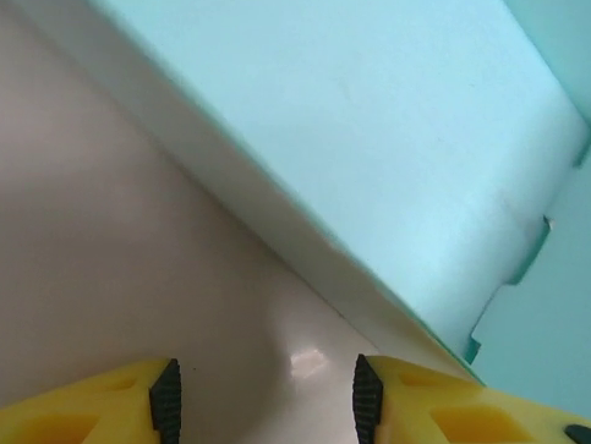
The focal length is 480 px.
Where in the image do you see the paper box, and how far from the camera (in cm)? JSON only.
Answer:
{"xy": [357, 92], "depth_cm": 11.0}

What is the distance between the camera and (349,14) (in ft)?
0.354

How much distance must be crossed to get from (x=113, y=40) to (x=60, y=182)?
2.6 cm

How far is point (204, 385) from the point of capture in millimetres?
94

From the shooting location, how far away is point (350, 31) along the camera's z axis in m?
0.108

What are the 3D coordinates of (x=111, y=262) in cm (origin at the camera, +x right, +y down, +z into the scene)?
(-3.3, 0.7, 8.5)

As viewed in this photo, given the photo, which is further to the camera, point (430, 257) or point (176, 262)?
point (430, 257)

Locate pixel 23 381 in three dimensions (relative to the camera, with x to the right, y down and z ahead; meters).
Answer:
(-0.046, 0.027, 0.080)

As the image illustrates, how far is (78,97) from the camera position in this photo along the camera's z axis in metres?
0.082

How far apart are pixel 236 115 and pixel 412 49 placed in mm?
50

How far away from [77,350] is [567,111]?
152 mm

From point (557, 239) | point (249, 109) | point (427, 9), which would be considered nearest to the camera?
point (249, 109)

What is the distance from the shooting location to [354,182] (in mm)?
111

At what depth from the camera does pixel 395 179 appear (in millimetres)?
116

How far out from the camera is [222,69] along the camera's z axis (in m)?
0.094

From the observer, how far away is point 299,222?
0.325ft

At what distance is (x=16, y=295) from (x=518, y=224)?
0.126 meters

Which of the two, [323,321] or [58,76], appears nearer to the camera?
[58,76]
